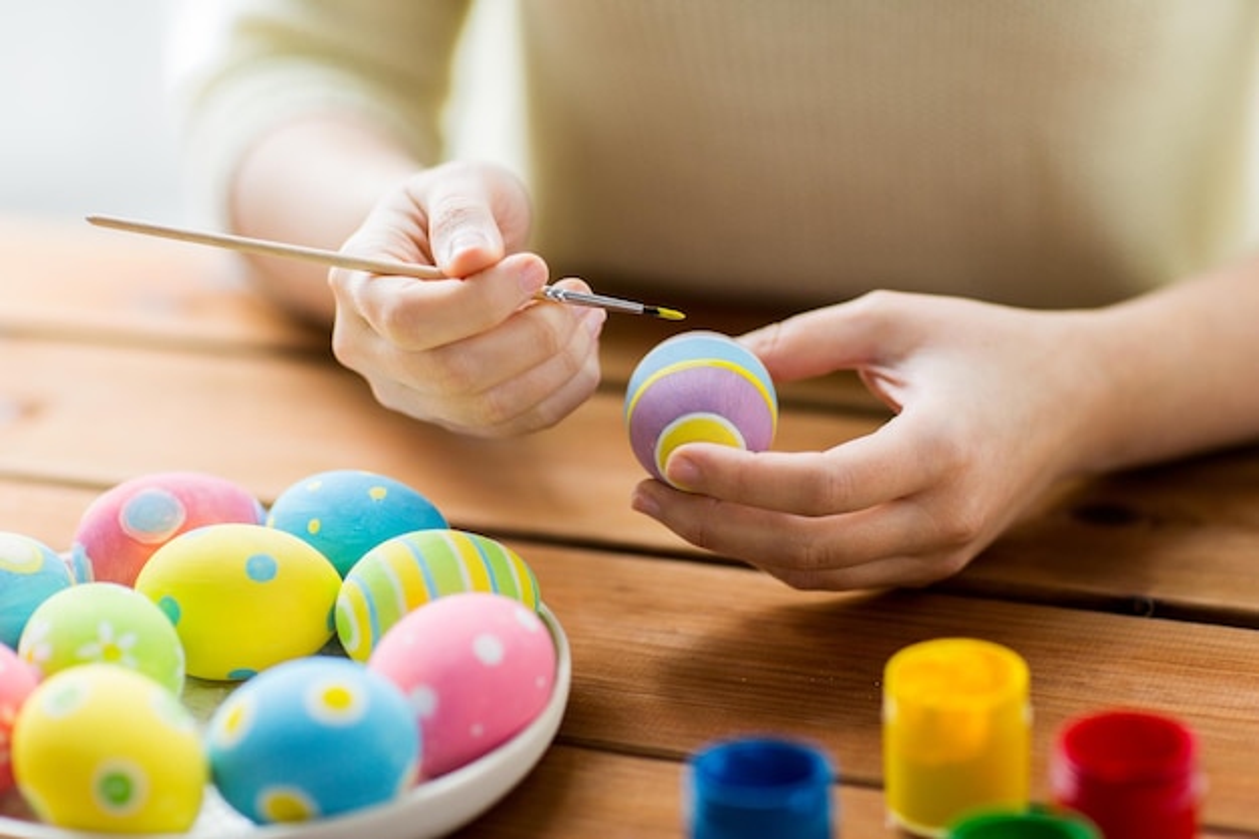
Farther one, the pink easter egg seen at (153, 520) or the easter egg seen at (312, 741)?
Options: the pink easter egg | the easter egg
the pink easter egg
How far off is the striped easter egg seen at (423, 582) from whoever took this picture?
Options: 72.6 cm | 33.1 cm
72.6 cm
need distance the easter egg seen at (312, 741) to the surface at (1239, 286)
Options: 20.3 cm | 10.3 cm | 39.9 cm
39.9 cm
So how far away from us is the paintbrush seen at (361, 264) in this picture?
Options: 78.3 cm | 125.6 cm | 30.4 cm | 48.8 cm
78.3 cm
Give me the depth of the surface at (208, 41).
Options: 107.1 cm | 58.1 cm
107.1 cm
